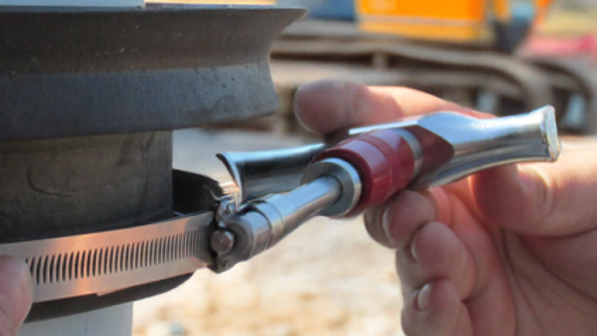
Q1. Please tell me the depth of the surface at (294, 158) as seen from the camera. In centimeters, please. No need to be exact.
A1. 48cm

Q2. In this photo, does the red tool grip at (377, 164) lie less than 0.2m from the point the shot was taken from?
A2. No

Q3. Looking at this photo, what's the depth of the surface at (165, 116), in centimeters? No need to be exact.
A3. 39cm

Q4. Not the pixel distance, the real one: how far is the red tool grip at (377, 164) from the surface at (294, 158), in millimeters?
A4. 33mm

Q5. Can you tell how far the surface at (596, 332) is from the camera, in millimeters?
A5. 634mm

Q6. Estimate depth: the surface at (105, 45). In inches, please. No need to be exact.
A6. 15in

